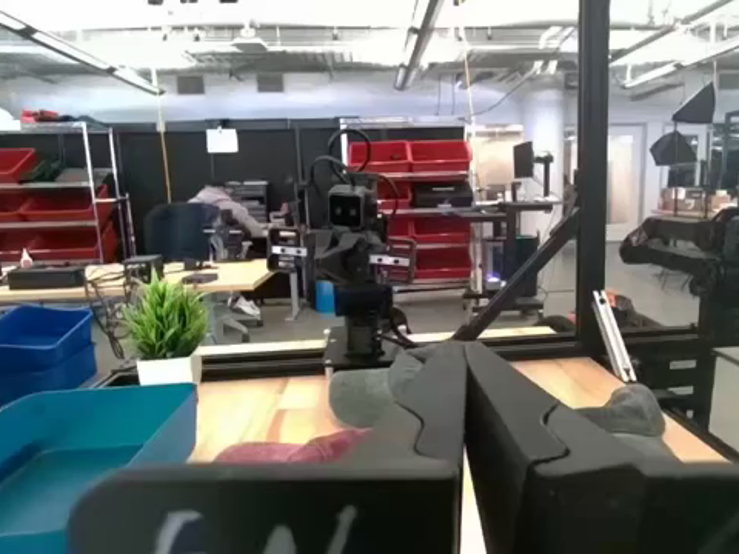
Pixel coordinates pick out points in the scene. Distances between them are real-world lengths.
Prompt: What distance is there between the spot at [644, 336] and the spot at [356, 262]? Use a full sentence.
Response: The spot at [356, 262] lies at a distance from the spot at [644, 336] of about 0.54 m.

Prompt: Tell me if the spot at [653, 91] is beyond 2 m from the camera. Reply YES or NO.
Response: YES

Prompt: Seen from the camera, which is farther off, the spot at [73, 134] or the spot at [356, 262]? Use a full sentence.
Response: Comparing the spot at [73, 134] with the spot at [356, 262], the object at greater depth is the spot at [73, 134].

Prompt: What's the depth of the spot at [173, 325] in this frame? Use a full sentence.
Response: The distance from the camera to the spot at [173, 325] is 0.68 m.

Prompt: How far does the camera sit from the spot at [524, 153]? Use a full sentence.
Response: The camera is separated from the spot at [524, 153] by 4.26 m.

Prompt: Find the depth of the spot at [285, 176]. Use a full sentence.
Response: Seen from the camera, the spot at [285, 176] lies at a depth of 5.03 m.

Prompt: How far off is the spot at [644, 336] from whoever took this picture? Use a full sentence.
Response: Along the camera's viewing axis, the spot at [644, 336] is 0.80 m out.

